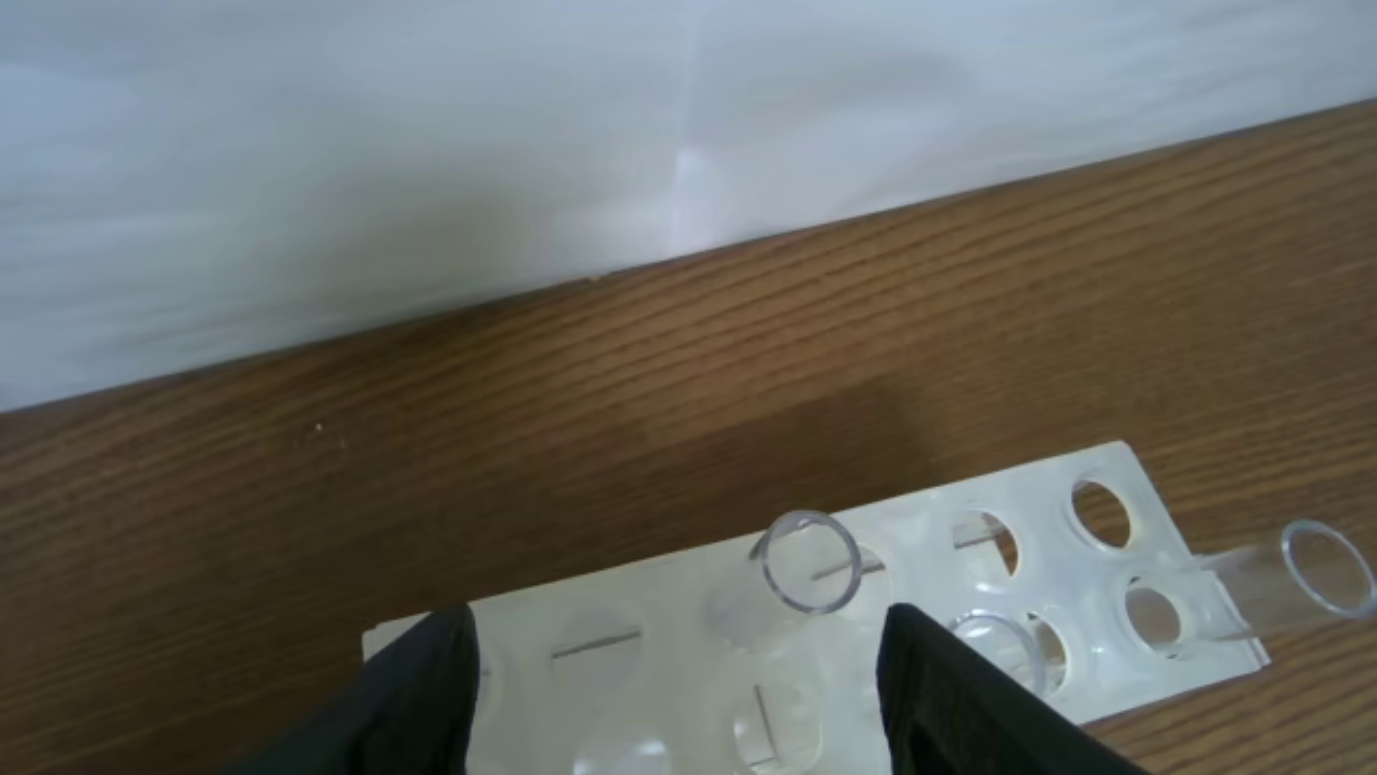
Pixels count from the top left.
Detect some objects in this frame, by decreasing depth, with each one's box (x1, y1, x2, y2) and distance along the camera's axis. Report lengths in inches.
- clear plastic tube: [949, 609, 1048, 695], 5.8 in
- clear plastic tube: [708, 510, 863, 650], 5.7 in
- white tube rack: [469, 443, 1267, 775], 5.5 in

